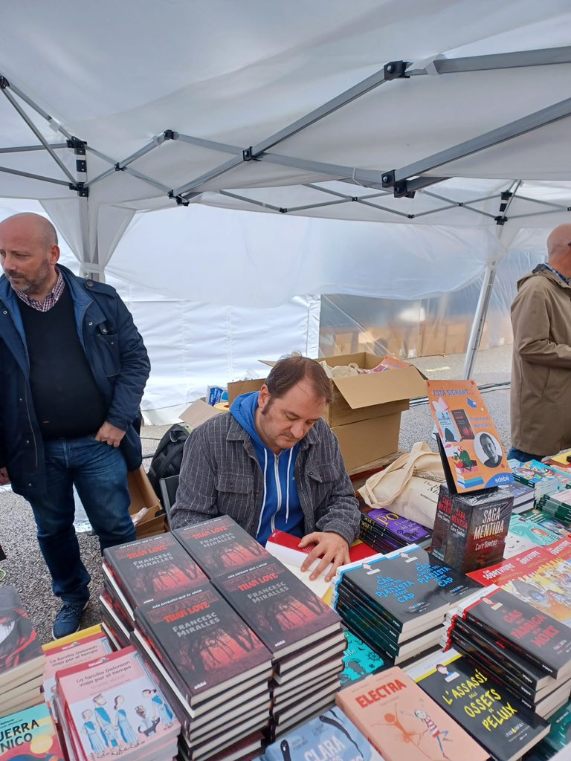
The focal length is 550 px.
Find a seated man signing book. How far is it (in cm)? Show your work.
Pixel: (274, 467)
Opposite edges: (239, 397), (328, 579)
Span in the image = sqrt((328 - 239)**2 + (579 - 397)**2) = 203 px
Real span ~ 55.1 cm
Distance from the camera = focal length * real span / span in the image = 550 * 55.1 / 203 = 149.3 cm
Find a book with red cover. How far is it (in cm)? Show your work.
Pixel: (203, 643)
Opposite edges: (144, 605), (261, 679)
Span in the image = sqrt((261 - 144)**2 + (679 - 605)**2) = 138 px
Real span ~ 20.0 cm
Distance from the camera = focal length * real span / span in the image = 550 * 20.0 / 138 = 79.7 cm
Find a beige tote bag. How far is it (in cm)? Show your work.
Pixel: (408, 485)
Opposite edges: (372, 507), (442, 465)
Span in the image = sqrt((442 - 372)**2 + (507 - 465)**2) = 82 px
Real span ~ 25.7 cm
Distance from the camera = focal length * real span / span in the image = 550 * 25.7 / 82 = 172.4 cm
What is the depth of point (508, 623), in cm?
96.8
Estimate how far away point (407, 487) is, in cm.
168.7
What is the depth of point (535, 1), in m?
1.06
